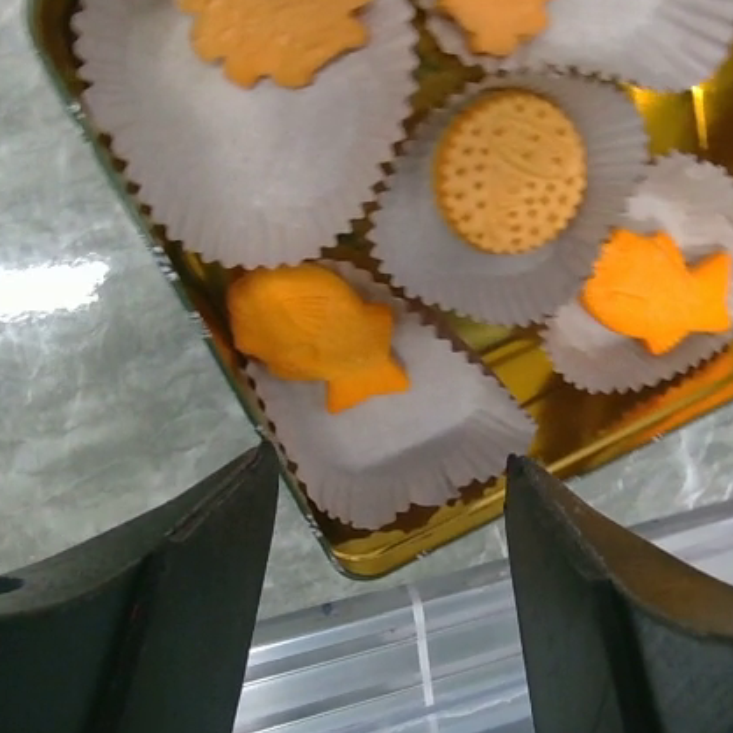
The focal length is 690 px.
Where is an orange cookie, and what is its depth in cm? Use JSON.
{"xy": [276, 20], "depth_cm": 16.5}
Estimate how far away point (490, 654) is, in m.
0.312
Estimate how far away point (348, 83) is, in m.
0.185
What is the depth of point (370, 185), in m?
0.181
